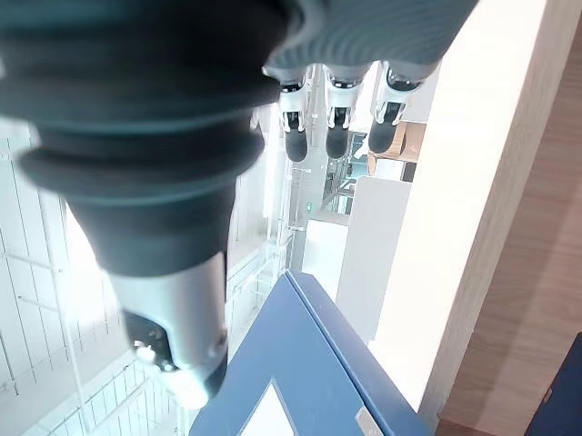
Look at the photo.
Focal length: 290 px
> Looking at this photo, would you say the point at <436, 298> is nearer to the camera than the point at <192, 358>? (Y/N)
N
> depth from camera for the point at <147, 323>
0.072 m
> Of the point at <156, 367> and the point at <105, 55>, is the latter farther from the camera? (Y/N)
N
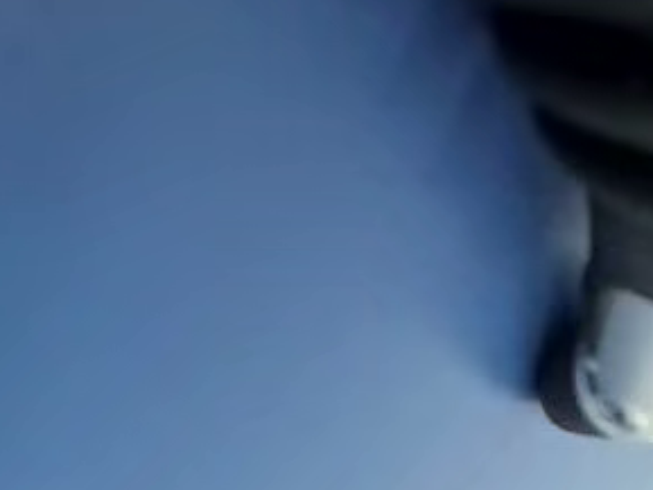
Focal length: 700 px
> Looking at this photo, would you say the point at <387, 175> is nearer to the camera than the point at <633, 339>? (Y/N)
Y
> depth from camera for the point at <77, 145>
0.061 m
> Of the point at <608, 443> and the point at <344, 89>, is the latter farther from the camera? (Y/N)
N
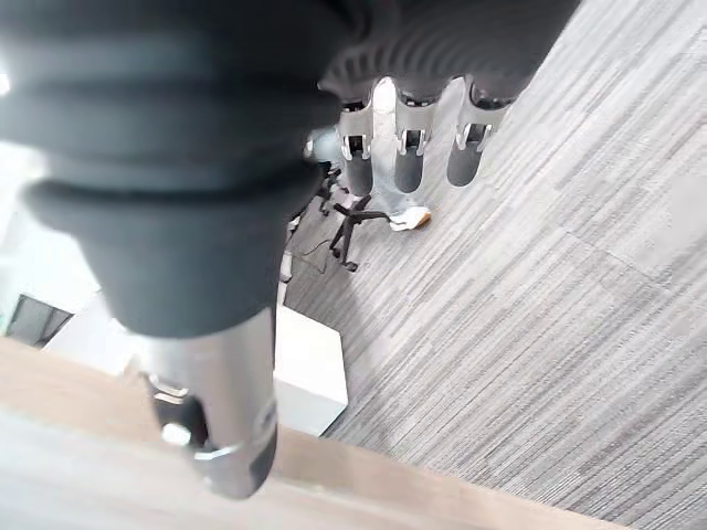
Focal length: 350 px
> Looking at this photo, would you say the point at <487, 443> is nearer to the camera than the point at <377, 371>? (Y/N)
Y
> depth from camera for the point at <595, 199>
0.979 m
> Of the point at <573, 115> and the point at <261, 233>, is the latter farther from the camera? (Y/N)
N
